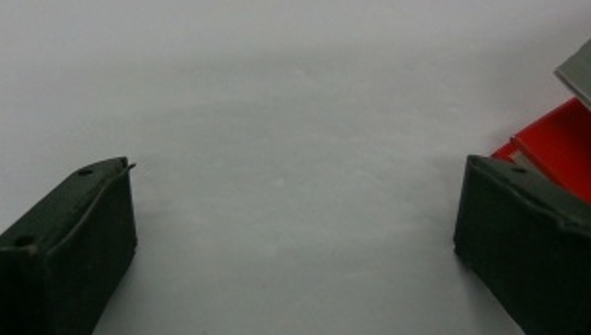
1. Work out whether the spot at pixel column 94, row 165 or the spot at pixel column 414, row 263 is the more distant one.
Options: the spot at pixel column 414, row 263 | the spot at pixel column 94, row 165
the spot at pixel column 414, row 263
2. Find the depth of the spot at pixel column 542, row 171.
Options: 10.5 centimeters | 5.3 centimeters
10.5 centimeters
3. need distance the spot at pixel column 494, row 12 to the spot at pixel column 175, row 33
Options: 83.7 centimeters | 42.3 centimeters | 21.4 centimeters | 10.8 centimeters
10.8 centimeters
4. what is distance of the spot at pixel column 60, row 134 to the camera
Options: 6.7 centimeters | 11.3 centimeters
11.3 centimeters
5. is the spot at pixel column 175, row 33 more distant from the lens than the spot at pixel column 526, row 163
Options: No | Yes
Yes
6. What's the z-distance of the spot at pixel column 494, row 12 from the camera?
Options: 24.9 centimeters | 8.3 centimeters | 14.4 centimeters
14.4 centimeters
